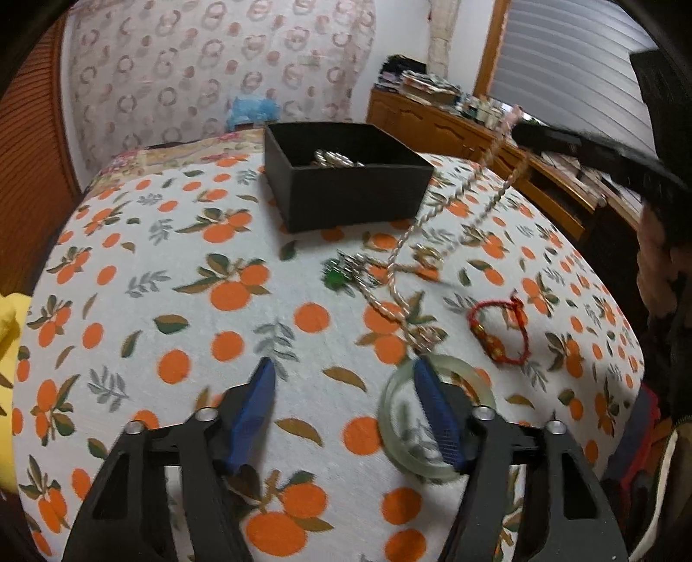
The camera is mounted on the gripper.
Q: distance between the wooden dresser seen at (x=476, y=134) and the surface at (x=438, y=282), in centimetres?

148.1

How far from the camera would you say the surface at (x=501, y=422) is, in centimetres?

6.7

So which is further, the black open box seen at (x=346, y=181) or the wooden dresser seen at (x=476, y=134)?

wooden dresser

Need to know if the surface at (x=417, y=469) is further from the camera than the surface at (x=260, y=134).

No.

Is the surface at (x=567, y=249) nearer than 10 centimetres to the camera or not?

No.

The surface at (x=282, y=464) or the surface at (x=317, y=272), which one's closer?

surface at (x=282, y=464)

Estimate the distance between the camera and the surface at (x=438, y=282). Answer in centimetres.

19.5

